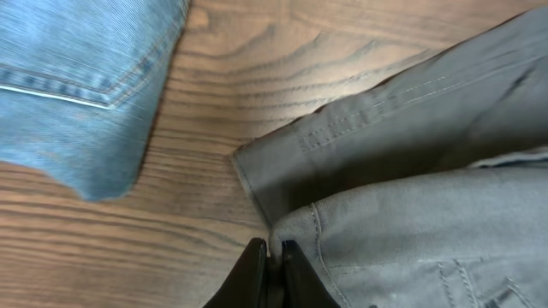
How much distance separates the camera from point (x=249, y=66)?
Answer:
164 mm
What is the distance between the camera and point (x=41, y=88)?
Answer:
123 mm
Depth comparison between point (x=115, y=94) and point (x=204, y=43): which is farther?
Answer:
point (x=204, y=43)
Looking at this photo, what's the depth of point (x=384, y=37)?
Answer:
165 mm
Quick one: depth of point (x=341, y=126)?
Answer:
166 mm
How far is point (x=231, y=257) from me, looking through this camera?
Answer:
171 mm
